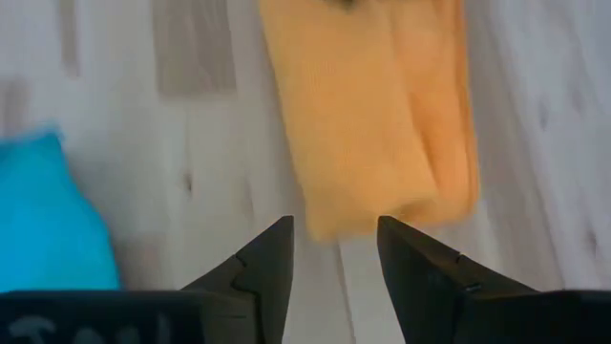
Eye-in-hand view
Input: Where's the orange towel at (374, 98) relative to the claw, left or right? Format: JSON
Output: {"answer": "right"}
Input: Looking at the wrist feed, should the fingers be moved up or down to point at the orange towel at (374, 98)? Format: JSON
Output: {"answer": "up"}
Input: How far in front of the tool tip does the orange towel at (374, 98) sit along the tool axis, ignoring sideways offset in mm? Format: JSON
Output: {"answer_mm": 75}
